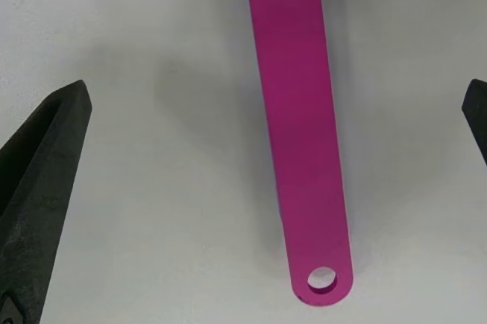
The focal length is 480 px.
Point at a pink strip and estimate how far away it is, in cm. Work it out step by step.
Location: (294, 83)
Opposite edges: (261, 89), (331, 81)
Size in pixels = sqrt((331 - 261)^2 + (89 - 81)^2) = 70 px
Real size ≈ 2.0 cm
Distance = focal length * real size / size in pixels = 480 * 2.0 / 70 = 13.7 cm
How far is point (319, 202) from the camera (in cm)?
14.7
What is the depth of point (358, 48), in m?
0.15
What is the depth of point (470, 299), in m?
0.17
